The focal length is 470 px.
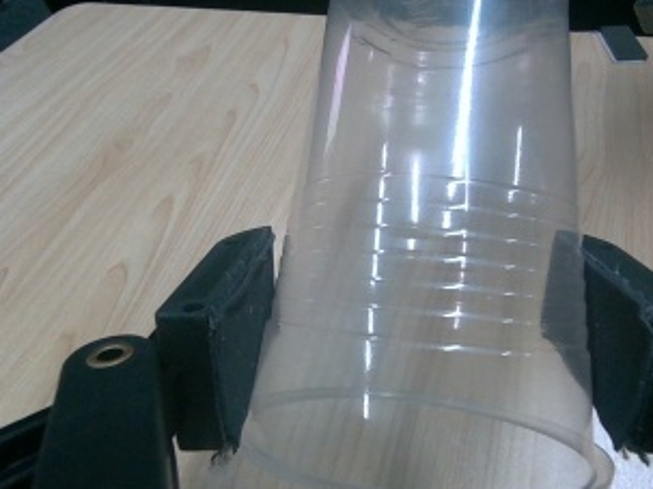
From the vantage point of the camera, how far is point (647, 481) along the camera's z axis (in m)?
0.15

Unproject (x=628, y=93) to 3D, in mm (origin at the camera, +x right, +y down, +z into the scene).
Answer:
(195, -98, 285)

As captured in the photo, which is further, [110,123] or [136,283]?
[110,123]

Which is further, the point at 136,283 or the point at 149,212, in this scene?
the point at 149,212

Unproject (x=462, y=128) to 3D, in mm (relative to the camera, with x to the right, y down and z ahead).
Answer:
(19, -16, 65)

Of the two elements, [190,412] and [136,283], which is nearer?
[190,412]

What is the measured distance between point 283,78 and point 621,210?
243 mm

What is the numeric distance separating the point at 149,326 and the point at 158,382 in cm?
17.3

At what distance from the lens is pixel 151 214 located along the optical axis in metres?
0.28

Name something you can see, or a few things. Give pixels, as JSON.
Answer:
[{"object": "clear cup", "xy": [429, 205]}]

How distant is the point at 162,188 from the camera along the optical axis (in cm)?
29.0

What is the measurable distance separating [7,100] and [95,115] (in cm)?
8.8

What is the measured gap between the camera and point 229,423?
77 mm

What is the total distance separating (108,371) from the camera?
0.222ft

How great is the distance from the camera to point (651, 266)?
206 millimetres

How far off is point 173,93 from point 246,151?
98 millimetres

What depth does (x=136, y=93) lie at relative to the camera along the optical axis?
364mm

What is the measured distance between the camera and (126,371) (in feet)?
0.22
